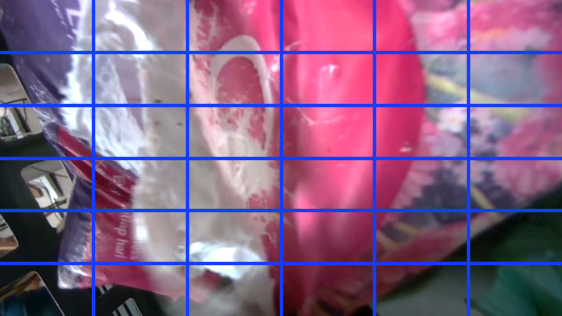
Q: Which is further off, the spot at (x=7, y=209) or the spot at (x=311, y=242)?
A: the spot at (x=7, y=209)
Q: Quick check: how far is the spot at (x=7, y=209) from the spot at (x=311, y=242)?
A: 31.9 cm
